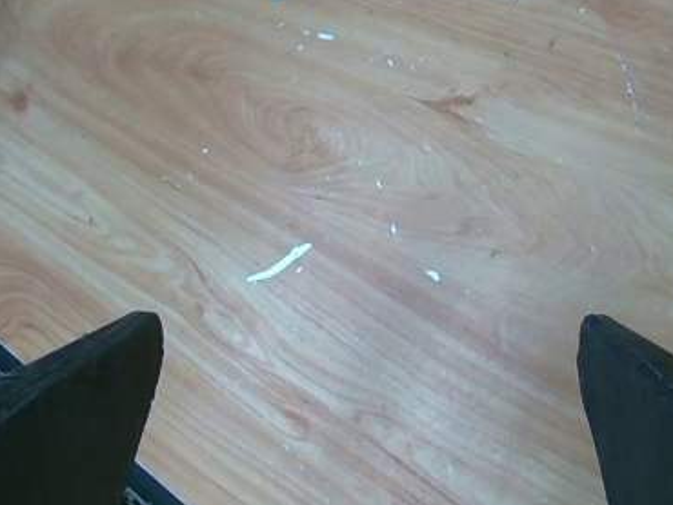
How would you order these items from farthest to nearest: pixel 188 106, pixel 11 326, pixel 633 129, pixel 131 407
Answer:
1. pixel 11 326
2. pixel 188 106
3. pixel 633 129
4. pixel 131 407

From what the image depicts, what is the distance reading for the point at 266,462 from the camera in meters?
0.30

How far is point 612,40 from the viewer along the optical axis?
26.1 cm

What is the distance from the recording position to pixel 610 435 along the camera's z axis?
0.13m

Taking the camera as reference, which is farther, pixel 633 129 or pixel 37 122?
pixel 37 122

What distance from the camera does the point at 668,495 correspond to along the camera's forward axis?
99 millimetres

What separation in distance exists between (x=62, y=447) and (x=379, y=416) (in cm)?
17.9

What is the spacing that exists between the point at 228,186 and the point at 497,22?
0.14 m

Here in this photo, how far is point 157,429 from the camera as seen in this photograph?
0.33 meters

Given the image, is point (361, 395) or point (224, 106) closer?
point (361, 395)

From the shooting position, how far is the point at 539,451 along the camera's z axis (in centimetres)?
24.6

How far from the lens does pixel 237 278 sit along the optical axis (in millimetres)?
322

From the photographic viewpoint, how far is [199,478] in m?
0.31

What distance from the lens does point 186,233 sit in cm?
34.0

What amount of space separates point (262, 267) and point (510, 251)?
111mm

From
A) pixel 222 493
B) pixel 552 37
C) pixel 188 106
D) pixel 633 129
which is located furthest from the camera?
pixel 188 106

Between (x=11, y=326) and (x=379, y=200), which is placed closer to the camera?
(x=379, y=200)

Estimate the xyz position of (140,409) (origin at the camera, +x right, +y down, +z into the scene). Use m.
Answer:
(-0.038, 0.031, 0.142)

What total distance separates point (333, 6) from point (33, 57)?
19.6 centimetres

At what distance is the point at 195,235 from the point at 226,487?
0.11 meters

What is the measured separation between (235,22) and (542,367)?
223 millimetres

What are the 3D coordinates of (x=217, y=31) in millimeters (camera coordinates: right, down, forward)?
(-59, -110, 357)

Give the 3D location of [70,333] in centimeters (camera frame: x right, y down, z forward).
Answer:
(-13.1, 4.0, 36.3)
